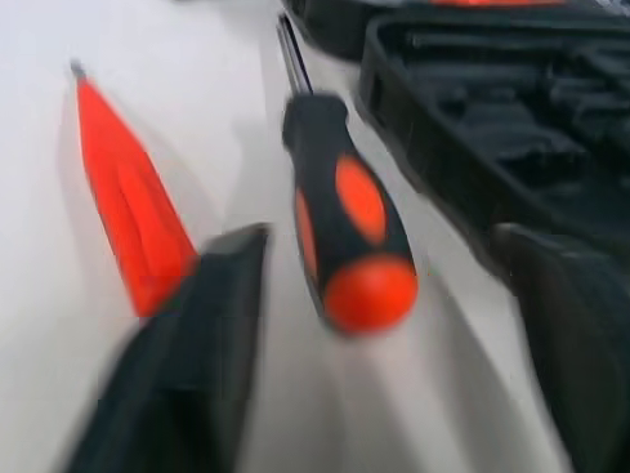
Question: I want the one farther from the camera, the handle @ 349,226 or pixel 550,178.
Answer: Pixel 550,178.

Question: How far is the handle @ 349,226 to pixel 550,178?
Answer: 8.7 cm.

Question: What is the true 3D distance from pixel 112,81 to pixel 443,333?
Answer: 14.8 cm.

Question: If I'm looking through this camera, how far away is pixel 383,116?
Answer: 17.4 cm.

Question: Tell which is farther away: pixel 112,81 or pixel 443,333.
Answer: Pixel 112,81.

